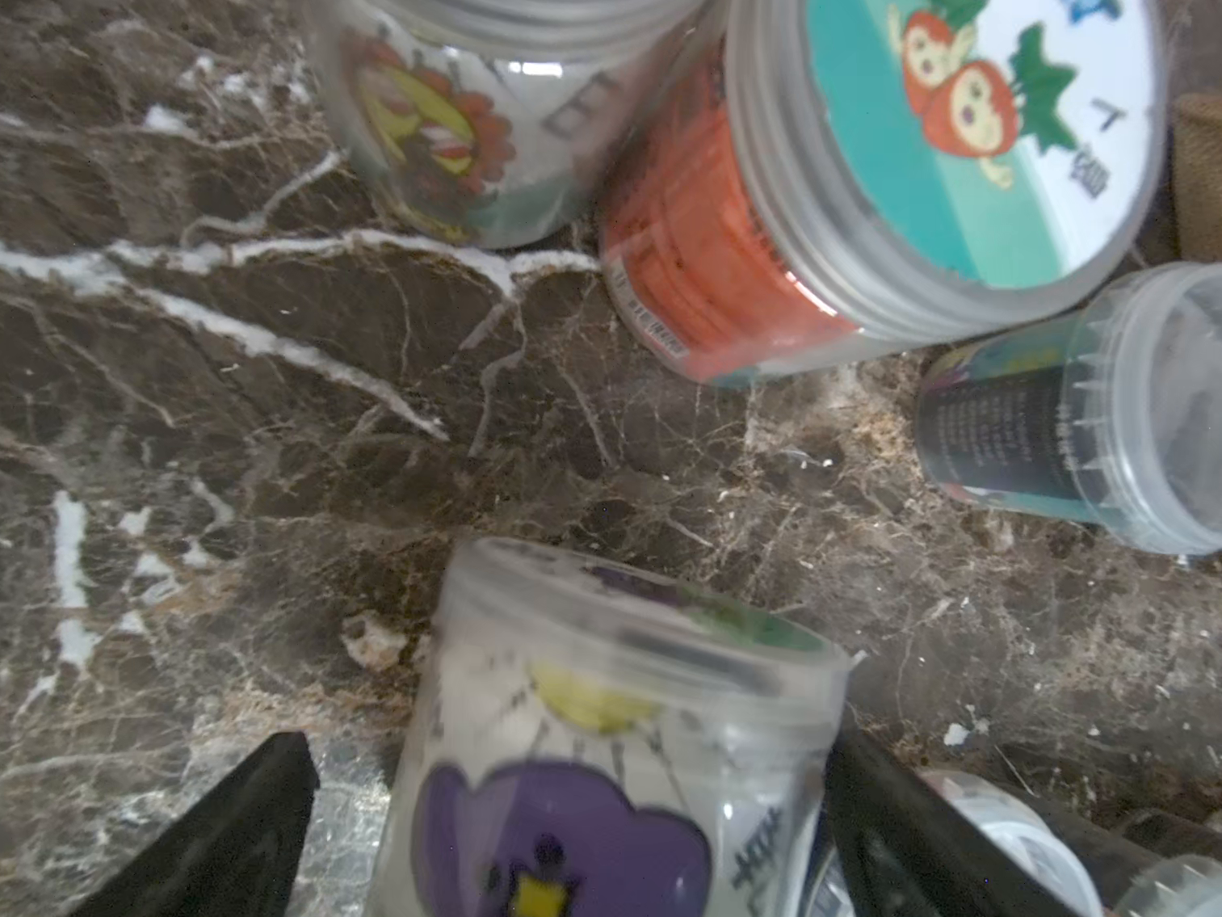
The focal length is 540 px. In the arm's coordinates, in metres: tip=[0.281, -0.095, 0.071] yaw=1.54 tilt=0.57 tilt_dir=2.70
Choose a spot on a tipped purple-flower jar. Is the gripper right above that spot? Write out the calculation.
Tipped purple-flower jar: pixel (595, 771)
Where the gripper would land: (567, 763)
Gap right in the picture ~ -0.002 m
Gap up in the picture ~ 0.010 m
Picture right, in the arm's axes = (cos(yaw), sin(yaw)) = (cos(1.54), sin(1.54)) = (0.031, 1.000)
Picture up, in the arm's axes = (-sin(yaw), cos(yaw)) = (-1.000, 0.031)
Move = gap right * picture right + gap up * picture up = -0.002 * (0.031, 1.000) + 0.010 * (-1.000, 0.031) = (-0.010, -0.002) m
New position = tip + move = (0.281, -0.095) + (-0.010, -0.002) = (0.271, -0.097) m
Length of the move = sqrt((-0.010)**2 + (-0.002)**2) = 0.010 m
Lined up (within 0.02 m)? 0.010 < 0.02, so yes
